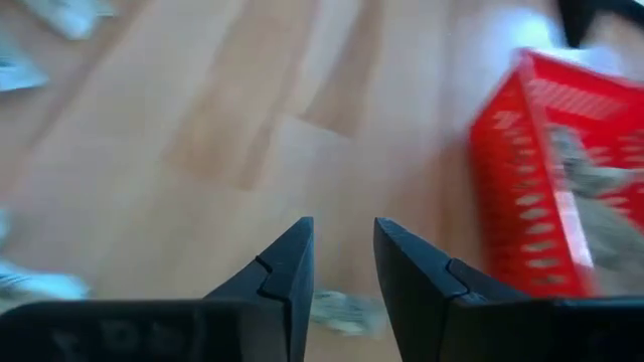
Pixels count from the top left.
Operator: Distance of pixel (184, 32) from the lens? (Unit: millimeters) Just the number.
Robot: 172
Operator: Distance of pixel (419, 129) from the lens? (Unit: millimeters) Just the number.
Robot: 198
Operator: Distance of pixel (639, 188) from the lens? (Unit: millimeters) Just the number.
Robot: 186
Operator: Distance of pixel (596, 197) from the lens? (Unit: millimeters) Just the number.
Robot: 161
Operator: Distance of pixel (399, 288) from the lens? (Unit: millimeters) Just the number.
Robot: 84
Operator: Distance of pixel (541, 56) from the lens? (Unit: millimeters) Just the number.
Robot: 167
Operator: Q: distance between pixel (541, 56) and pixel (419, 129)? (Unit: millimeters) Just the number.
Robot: 71
